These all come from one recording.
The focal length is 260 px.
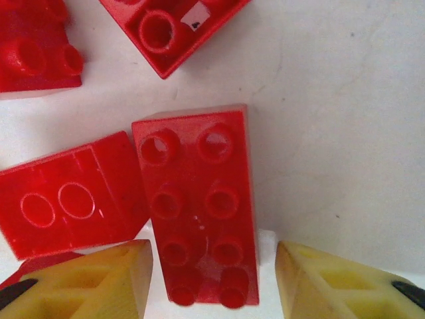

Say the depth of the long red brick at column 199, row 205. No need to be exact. 77 millimeters
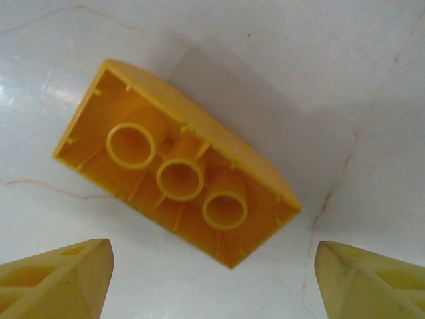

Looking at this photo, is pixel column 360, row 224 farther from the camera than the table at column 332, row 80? yes
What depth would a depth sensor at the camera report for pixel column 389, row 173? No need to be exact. 90 millimeters
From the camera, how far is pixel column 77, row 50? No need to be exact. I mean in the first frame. 87 millimeters
